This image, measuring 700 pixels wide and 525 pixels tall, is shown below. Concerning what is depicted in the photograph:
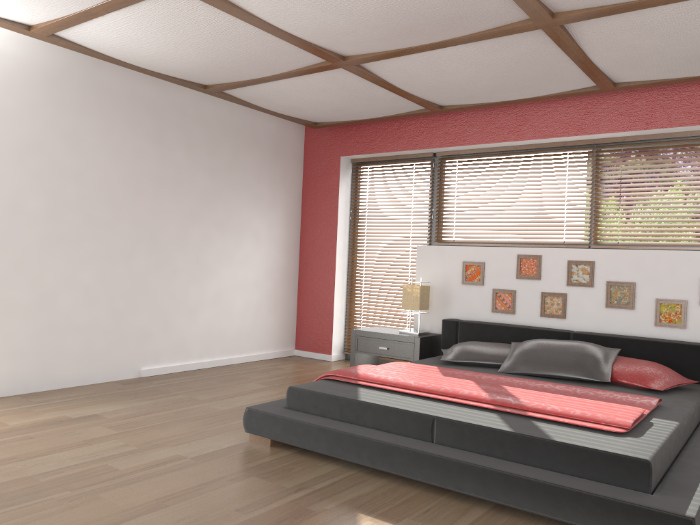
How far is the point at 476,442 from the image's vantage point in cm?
270

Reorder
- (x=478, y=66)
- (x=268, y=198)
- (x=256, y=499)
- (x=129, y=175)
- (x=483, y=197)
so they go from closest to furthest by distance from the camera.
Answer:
(x=256, y=499) < (x=478, y=66) < (x=129, y=175) < (x=483, y=197) < (x=268, y=198)

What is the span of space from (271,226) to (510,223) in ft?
7.71

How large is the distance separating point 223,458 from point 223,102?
3574 mm

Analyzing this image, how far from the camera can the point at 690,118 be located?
171 inches

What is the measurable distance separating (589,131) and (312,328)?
3.28 meters

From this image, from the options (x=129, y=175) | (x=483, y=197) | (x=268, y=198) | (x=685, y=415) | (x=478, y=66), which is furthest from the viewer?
(x=268, y=198)

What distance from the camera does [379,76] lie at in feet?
14.4

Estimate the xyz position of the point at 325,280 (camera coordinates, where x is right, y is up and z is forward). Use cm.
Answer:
(-25, -19, 629)

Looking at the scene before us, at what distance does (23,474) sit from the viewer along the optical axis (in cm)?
270

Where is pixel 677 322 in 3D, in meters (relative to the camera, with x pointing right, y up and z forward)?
(2.31, -0.42, 4.28)

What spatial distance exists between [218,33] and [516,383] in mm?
2735

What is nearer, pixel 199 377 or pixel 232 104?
pixel 199 377

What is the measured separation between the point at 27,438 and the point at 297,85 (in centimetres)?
301

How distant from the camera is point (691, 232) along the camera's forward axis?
4543 mm

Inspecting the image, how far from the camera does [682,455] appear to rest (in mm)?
2792

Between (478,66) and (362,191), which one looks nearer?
(478,66)

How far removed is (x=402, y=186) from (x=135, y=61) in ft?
9.01

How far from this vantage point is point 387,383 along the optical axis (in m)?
3.39

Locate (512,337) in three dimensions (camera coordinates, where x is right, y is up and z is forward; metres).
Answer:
(1.28, -0.59, 4.79)

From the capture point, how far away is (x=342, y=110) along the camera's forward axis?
522 cm

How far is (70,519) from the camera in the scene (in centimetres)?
227

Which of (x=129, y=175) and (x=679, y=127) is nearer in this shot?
(x=679, y=127)
